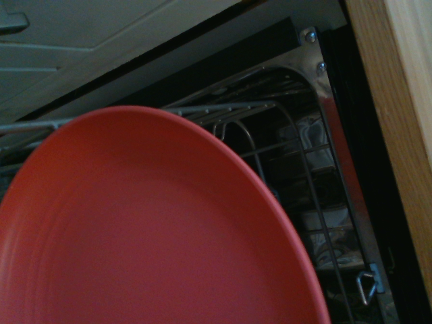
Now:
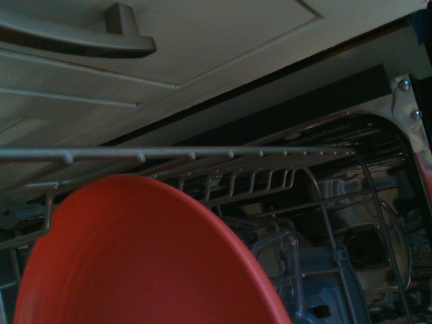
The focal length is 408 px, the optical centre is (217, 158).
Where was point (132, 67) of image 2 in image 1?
[31, 36]
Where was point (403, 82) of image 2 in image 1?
[310, 35]
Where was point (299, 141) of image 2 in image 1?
[227, 95]
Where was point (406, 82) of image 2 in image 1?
[312, 34]
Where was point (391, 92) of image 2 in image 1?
[300, 44]
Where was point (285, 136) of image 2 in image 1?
[212, 91]
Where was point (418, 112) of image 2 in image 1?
[323, 64]
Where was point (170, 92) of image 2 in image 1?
[87, 55]
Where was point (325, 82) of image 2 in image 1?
[242, 37]
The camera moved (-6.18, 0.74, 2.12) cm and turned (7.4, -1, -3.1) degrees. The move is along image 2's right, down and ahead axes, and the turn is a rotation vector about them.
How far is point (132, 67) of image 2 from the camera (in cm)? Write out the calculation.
In image 1: (31, 36)
Lens distortion: small
Without the rotation = (31, 36) rotated by (-7.4, 1, 3.1) degrees = (50, 83)
Disparity in x = 50 - 132 = -82 px
Pixels from centre = 50 - 217 = -167 px
Depth = (focal length × move right - pixels from centre × move ahead) / disparity = (408 × (-6.18) - (-167) × 2.12) / (-82) = (-2521.44 - (-354.04)) / (-82) = -2167.4 / (-82) = 26.4 cm
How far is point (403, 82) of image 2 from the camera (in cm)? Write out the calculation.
In image 1: (310, 35)
Lens distortion: small
Without the rotation = (310, 35) rotated by (-7.4, 1, 3.1) degrees = (320, 95)
Disparity in x = 320 - 403 = -83 px
Pixels from centre = 320 - 217 = 103 px
Depth = (focal length × move right - pixels from centre × move ahead) / disparity = (408 × (-6.18) - 103 × 2.12) / (-83) = (-2521.44 - 218.36) / (-83) = -2739.8 / (-83) = 33.0 cm
